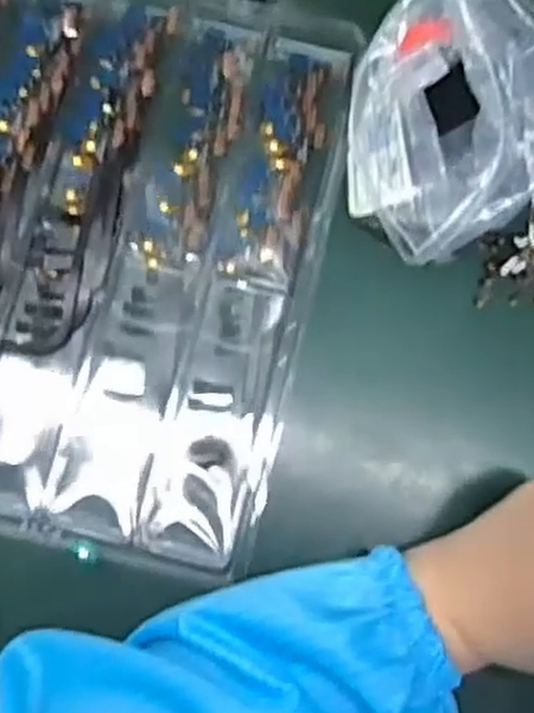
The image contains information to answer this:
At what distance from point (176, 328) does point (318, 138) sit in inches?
4.59

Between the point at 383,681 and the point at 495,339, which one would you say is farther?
the point at 495,339

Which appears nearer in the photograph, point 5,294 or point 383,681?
point 383,681

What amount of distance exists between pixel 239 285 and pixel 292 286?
0.082 ft

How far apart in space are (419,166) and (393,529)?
16.3 cm

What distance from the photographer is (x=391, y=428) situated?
15.39 inches

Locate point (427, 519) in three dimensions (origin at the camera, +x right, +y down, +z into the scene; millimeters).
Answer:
(72, 73, 385)

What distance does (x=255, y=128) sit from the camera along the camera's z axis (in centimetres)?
41.2

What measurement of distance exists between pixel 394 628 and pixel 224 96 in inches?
10.08

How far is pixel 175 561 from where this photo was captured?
0.36m

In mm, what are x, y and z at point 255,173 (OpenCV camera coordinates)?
(-6, -89, 408)

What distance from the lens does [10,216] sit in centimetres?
39.1

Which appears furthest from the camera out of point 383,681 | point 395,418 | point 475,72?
point 395,418

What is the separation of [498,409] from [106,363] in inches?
7.17

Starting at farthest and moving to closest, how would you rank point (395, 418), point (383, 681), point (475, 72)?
point (395, 418)
point (475, 72)
point (383, 681)

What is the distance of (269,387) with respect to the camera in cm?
38.8

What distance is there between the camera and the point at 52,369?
1.263 feet

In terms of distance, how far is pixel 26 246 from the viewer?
0.39m

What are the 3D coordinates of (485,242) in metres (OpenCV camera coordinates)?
(0.105, -0.055, 0.409)

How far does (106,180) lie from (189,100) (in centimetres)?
5.8

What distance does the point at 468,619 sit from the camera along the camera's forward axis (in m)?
0.32

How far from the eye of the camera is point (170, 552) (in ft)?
1.20

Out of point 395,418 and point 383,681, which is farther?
point 395,418
